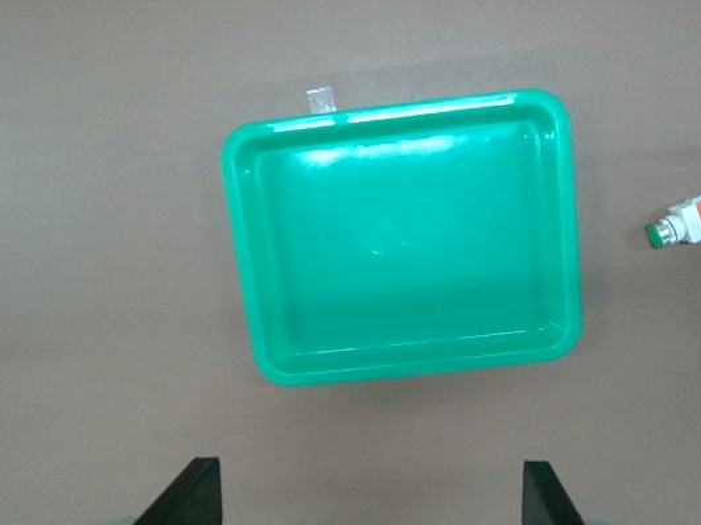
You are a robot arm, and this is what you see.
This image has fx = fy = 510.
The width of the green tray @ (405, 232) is 33 cm.
